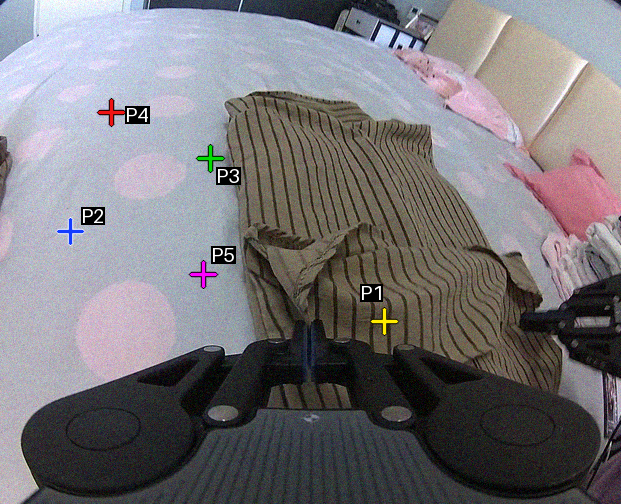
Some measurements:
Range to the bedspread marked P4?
Its depth is about 28.0 centimeters.

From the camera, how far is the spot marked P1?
It's roughly 18.7 centimeters from the lens.

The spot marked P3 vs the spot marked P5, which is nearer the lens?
the spot marked P5

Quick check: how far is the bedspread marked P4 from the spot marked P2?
Roughly 19.9 centimeters.

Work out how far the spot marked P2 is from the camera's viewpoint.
Around 17.9 centimeters.

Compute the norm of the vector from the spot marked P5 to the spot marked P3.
They're about 13.8 centimeters apart.

